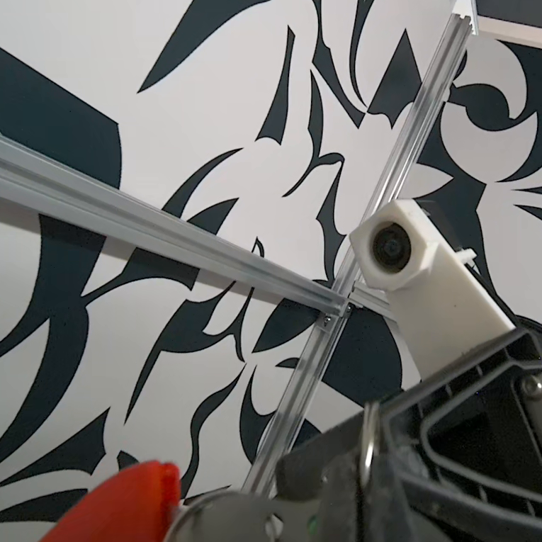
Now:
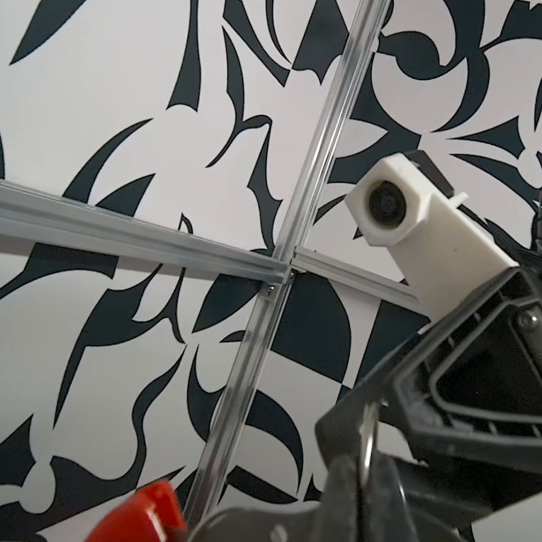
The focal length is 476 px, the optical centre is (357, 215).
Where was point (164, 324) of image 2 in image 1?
[229, 340]
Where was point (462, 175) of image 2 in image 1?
[523, 226]
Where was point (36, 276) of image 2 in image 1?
[131, 279]
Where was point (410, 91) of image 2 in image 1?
[478, 141]
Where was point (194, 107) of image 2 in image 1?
[278, 141]
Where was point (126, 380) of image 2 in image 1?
[190, 389]
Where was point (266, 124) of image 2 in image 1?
[339, 161]
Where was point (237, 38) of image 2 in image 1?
[322, 82]
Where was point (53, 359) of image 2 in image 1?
[133, 358]
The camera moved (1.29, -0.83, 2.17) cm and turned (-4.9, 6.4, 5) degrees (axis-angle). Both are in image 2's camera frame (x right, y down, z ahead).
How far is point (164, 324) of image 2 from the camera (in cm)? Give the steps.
Same point in image 1: (229, 340)
Lens distortion: small, but non-square pixels can throw off triangulation
Depth ≈ 55.3 cm
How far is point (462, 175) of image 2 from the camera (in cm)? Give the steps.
Same point in image 1: (523, 226)
Lens distortion: small
Corrected for the turn = (523, 226) rotated by (4.9, -6.4, -5) degrees = (464, 174)
Parallax in x = 464 − 462 = 2 px, too small to triangulate
Depth ≈ 74.1 cm
